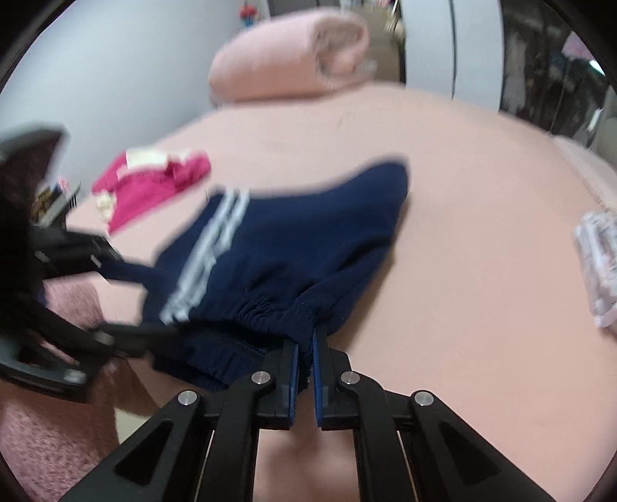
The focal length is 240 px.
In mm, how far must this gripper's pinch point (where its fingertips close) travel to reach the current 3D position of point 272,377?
53

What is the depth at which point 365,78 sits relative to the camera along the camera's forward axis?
882mm

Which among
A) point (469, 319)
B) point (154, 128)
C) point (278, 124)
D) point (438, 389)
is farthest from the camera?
point (154, 128)

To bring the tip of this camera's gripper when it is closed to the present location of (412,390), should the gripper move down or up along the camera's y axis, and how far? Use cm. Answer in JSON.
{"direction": "down", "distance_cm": 5.0}

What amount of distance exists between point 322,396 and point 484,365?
14.7cm

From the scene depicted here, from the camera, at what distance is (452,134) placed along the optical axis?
40.1 cm

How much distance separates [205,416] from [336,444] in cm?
10.2

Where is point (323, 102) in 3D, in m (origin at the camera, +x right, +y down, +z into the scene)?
(0.053, -0.512, 0.627)

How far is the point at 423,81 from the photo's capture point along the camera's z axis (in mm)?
1255

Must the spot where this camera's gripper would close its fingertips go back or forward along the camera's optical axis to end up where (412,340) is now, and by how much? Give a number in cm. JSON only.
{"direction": "forward", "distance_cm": 2.9}

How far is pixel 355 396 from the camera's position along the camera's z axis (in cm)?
7.0

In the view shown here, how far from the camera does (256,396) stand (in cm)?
6.9

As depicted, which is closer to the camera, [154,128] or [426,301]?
[426,301]

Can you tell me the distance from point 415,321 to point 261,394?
5.48 inches

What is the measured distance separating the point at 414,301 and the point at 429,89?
1.952m

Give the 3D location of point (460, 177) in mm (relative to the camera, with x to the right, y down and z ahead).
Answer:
(232, -131, 287)

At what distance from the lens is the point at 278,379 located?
8.1 centimetres

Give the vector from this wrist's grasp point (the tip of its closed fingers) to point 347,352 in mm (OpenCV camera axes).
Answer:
(28, 27, 32)

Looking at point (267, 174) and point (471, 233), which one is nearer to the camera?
point (471, 233)

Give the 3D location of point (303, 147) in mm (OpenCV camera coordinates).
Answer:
(-6, -209, 391)

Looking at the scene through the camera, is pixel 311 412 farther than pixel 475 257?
No

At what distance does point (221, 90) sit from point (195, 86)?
127.3 centimetres

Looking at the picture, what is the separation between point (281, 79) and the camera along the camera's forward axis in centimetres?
66.1

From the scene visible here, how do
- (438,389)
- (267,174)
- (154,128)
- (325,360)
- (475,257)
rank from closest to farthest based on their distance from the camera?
(325,360)
(438,389)
(475,257)
(267,174)
(154,128)

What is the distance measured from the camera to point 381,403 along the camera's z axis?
0.064 metres

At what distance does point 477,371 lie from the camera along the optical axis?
0.131m

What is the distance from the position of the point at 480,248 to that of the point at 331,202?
16.4cm
